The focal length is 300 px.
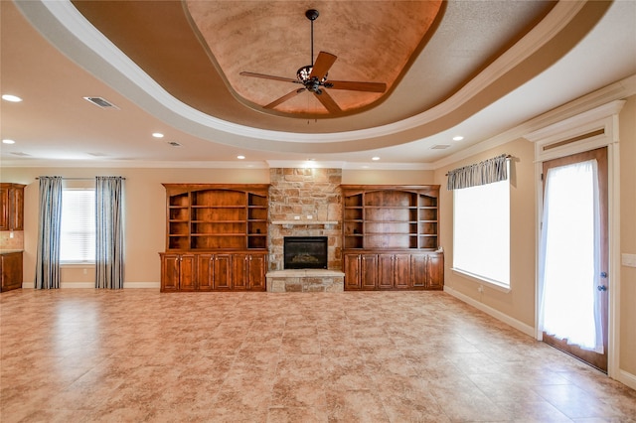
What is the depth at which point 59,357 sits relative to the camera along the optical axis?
3.47 meters

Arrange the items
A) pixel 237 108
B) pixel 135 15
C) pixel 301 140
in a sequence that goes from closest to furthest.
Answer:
pixel 135 15
pixel 237 108
pixel 301 140

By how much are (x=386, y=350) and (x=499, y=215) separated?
2.91m

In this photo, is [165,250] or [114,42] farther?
[165,250]

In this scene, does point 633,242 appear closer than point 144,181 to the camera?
Yes

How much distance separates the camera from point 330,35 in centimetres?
308

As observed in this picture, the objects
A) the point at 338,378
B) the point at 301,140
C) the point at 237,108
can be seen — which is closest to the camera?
the point at 338,378

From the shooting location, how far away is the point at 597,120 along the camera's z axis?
3.11m

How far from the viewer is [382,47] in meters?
3.21

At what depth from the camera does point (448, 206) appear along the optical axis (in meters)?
6.56

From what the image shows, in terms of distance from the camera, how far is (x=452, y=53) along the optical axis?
297 cm

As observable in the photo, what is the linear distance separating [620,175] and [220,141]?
17.4 ft

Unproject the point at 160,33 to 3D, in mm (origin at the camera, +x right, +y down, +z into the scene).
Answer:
(-1409, -1596, 2705)

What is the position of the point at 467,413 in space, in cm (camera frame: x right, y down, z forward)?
(122, 164, 246)

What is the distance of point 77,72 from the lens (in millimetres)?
2707

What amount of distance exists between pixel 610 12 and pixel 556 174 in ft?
7.12

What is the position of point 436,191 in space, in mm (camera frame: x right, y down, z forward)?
(2760, -473, 7027)

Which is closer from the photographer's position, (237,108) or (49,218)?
(237,108)

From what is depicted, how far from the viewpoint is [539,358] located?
11.2ft

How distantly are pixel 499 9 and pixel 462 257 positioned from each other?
4.67 metres

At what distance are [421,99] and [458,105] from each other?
19.1 inches

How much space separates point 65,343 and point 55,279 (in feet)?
13.3

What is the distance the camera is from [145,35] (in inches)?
107
